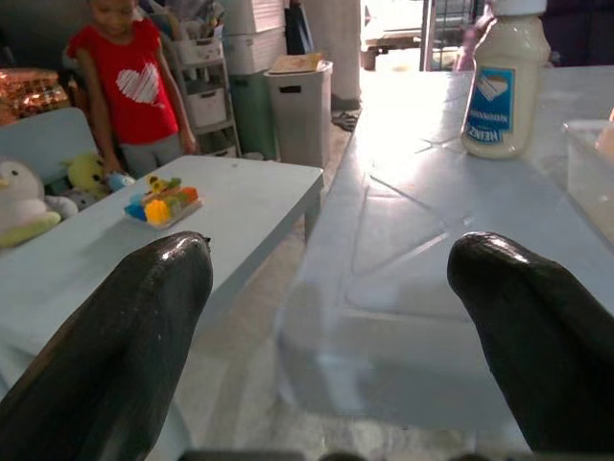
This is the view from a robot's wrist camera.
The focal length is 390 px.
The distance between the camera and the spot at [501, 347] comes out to eight centimetres.
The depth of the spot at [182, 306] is eight centimetres.
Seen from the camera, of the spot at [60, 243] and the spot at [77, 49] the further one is the spot at [77, 49].
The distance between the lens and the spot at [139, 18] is one hundred nineteen centimetres.
